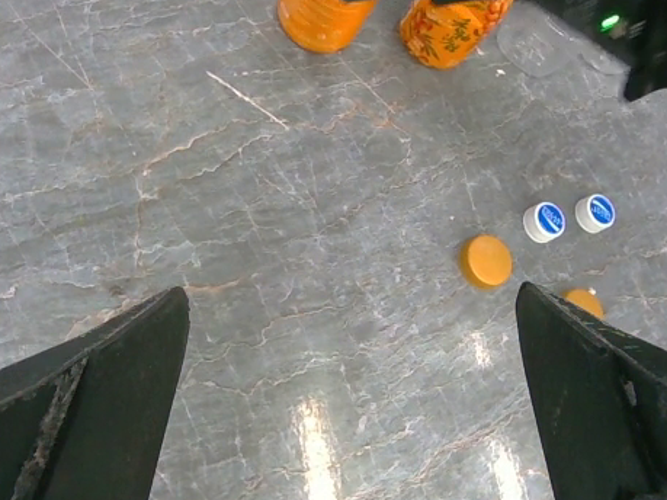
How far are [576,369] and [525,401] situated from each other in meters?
0.320

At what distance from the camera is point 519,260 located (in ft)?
1.436

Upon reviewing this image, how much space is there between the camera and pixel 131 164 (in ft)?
1.174

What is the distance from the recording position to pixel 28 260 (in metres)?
0.324

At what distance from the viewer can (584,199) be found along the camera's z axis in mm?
466

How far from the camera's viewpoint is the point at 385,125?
16.94 inches

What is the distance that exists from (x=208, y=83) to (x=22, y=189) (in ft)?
0.445

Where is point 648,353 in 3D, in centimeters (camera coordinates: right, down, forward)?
(5.5, 1.8, 9.7)

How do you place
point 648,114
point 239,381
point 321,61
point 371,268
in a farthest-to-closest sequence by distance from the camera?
point 648,114
point 321,61
point 371,268
point 239,381

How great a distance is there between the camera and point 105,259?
1.107 feet

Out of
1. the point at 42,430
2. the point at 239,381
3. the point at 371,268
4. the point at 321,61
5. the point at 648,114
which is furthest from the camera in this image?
the point at 648,114

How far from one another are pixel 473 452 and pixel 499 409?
0.036m

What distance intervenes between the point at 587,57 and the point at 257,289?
1.311ft

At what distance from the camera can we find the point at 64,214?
337mm

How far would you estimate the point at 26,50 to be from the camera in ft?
1.167

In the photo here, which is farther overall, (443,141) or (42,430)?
(443,141)

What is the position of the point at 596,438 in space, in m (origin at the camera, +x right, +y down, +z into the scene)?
(0.047, 0.033, 0.100)

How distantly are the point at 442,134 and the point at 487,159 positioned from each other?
4.3cm

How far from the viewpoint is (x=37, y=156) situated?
34.0cm

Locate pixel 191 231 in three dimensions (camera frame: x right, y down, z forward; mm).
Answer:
(-88, -12, 359)

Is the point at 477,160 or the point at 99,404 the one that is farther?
the point at 477,160

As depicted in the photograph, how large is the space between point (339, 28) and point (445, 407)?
27.4cm
